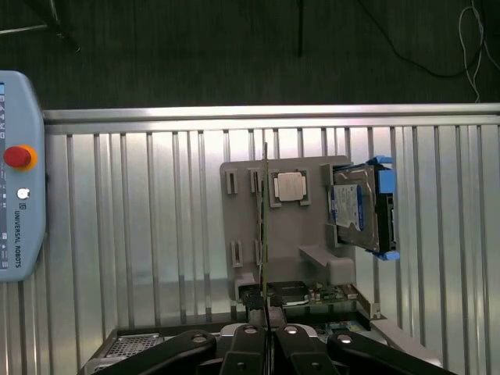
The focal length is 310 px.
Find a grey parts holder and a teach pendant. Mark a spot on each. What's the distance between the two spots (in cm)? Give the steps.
Grey parts holder: pixel (243, 226), depth ≈ 48.1 cm
Teach pendant: pixel (19, 176), depth ≈ 42.6 cm
Difference in the image plane ≈ 32.1 cm
Depth difference = 48.1 − 42.6 = 5.5 cm
Straight-line distance = √(difference in the image plane² + depth difference²) = √(32.1² + 5.5²) = 32.6 cm
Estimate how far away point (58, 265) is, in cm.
46.3
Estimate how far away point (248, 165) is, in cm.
48.5
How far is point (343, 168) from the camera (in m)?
0.447
